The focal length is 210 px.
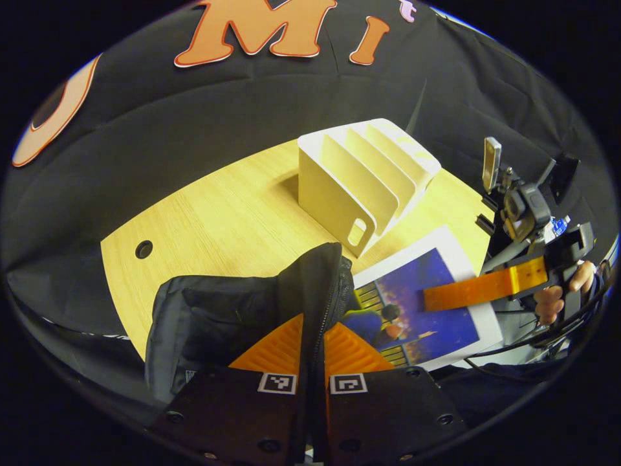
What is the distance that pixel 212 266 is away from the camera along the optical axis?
0.424 m

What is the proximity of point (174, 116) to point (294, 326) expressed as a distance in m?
0.527

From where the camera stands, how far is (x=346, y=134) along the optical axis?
49.1cm

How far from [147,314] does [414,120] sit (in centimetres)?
147.4

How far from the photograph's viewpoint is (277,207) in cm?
54.2

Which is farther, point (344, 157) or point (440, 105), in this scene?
point (440, 105)

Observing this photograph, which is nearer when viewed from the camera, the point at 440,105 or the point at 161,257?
the point at 161,257

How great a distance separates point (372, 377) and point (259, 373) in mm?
48

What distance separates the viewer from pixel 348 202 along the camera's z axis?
37.9cm

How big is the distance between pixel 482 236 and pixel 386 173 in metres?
0.491

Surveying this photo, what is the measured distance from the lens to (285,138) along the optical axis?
68.8 cm

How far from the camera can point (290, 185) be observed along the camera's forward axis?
59.4 cm

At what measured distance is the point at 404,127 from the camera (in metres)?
0.973

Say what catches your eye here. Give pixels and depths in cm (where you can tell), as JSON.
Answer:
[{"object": "black schoolbag", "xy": [229, 316], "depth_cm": 31.1}, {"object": "blue-covered book", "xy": [444, 327]}, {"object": "white bookshelf", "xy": [365, 182], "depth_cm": 43.7}]

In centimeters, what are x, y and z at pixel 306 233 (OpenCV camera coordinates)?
(-0.9, 0.3, 50.2)

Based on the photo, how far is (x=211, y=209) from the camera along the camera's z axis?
1.695 feet

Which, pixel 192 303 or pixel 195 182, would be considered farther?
pixel 195 182

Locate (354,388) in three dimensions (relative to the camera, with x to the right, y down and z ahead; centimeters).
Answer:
(1.8, 6.9, 5.8)
